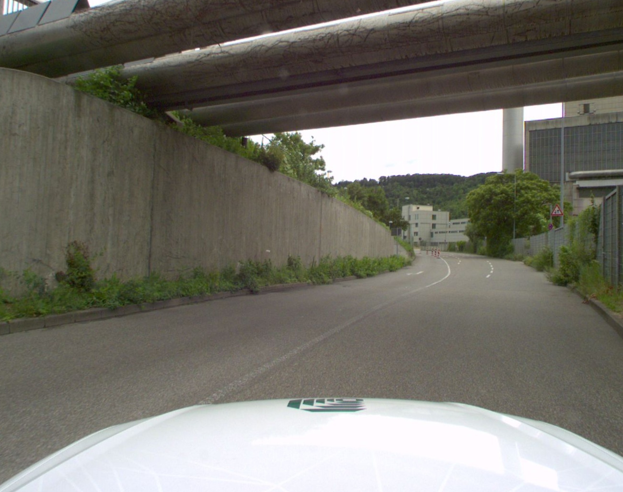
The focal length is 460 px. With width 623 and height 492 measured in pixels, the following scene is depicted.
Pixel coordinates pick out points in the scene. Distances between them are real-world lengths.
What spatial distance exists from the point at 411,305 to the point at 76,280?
684cm

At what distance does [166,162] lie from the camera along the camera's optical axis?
11.5 m

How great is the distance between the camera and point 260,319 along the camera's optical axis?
8129 mm

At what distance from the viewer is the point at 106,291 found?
888 cm

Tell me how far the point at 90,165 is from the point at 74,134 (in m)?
0.68

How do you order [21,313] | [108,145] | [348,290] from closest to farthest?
[21,313] → [108,145] → [348,290]

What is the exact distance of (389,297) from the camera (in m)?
11.5

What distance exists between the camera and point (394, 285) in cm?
1599

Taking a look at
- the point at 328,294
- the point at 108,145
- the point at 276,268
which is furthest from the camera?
the point at 276,268

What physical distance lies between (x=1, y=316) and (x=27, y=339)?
792 millimetres

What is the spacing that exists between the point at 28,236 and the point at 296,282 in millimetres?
7932

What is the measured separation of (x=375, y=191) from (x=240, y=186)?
4897 cm

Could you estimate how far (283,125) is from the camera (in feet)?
48.7

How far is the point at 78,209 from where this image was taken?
30.8ft

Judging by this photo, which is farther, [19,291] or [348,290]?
[348,290]

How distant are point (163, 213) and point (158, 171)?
1026 millimetres

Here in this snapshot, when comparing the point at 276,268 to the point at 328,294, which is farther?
the point at 276,268

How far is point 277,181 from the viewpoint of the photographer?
1644 centimetres

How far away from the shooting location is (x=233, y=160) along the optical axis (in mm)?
14124

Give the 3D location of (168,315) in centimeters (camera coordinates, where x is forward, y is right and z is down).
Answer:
(847, -257, 122)

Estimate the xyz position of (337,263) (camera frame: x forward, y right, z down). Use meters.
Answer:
(19.23, 1.06, 0.67)

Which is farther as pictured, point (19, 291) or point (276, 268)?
point (276, 268)

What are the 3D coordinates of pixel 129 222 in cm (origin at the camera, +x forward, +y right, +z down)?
(1057, -411, -55)
